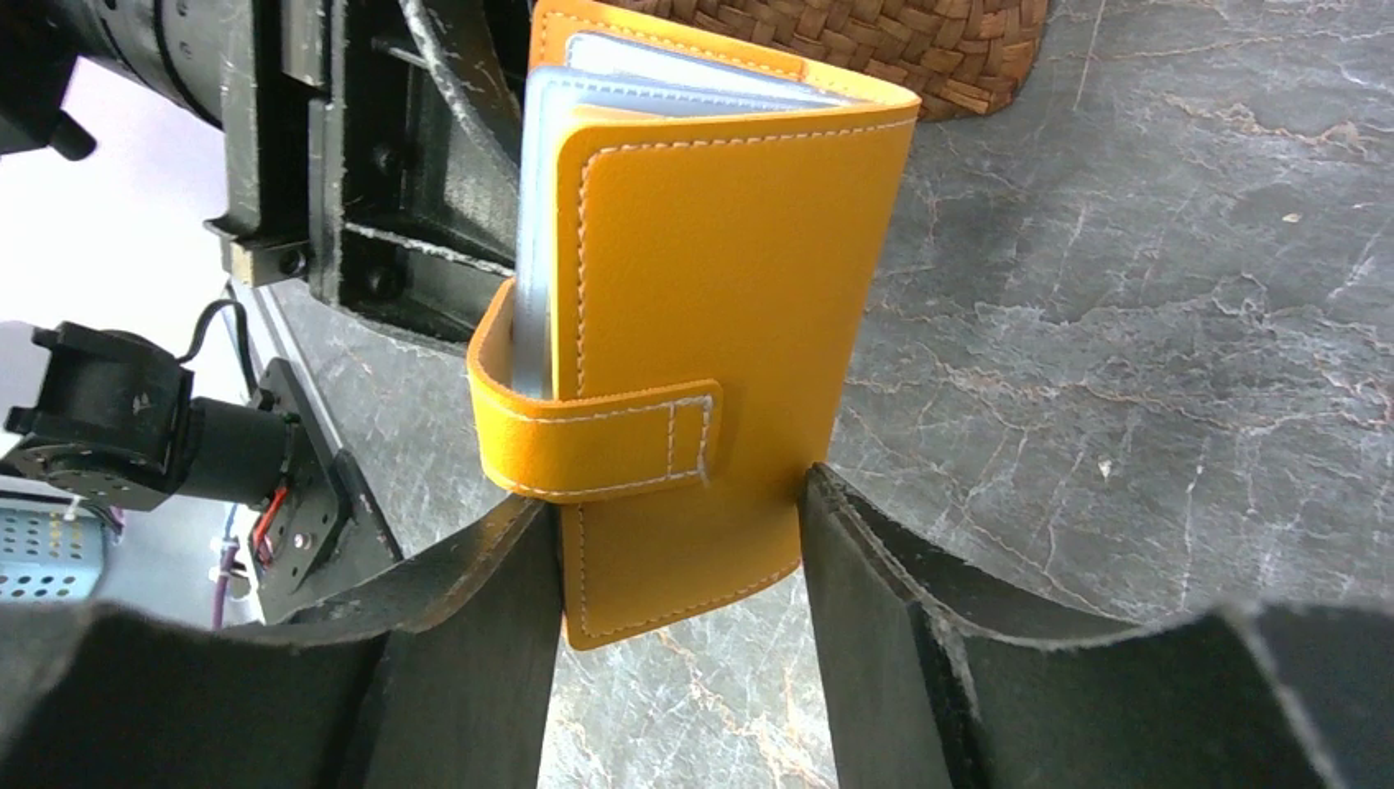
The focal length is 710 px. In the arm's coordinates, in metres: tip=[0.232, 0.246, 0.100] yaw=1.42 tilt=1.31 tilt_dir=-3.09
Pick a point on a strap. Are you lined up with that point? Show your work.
Strap: at (602, 439)
Where the gripper would land, going straight down: (685, 476)
Error right in the picture: about 0.015 m, ignoring height (the point only appears left of the landing spot because of the viewpoint)
Error up in the picture: about -0.005 m, ignoring height (the point only appears above the landing spot because of the viewpoint)
Picture right, in the arm's axes = (cos(yaw), sin(yaw)) = (cos(1.42), sin(1.42)) = (0.150, 0.989)
Picture up, in the arm's axes = (-sin(yaw), cos(yaw)) = (-0.989, 0.150)
Move = error right * picture right + error up * picture up = 0.015 * (0.150, 0.989) + (-0.005) * (-0.989, 0.150) = (0.007, 0.014) m
Target = tip + move = (0.232, 0.246) + (0.007, 0.014) = (0.239, 0.260) m
Length of the move = sqrt(0.007^2 + 0.014^2) = 0.016 m
Lined up (within 0.02 m)? 0.016 < 0.02, so yes
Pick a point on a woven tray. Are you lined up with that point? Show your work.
Woven tray: at (855, 43)
Where the gripper would land, going straight down: (685, 476)
Error right in the picture: about 0.029 m
Error up in the picture: about 0.141 m
Picture right, in the arm's axes = (cos(yaw), sin(yaw)) = (cos(1.42), sin(1.42)) = (0.150, 0.989)
Picture up, in the arm's axes = (-sin(yaw), cos(yaw)) = (-0.989, 0.150)
Move = error right * picture right + error up * picture up = 0.029 * (0.150, 0.989) + 0.141 * (-0.989, 0.150) = (-0.135, 0.050) m
Target = tip + move = (0.232, 0.246) + (-0.135, 0.050) = (0.097, 0.296) m
Length of the move = sqrt((-0.135)^2 + 0.050^2) = 0.144 m
Lined up (within 0.02 m)? 0.144 >= 0.02, so no
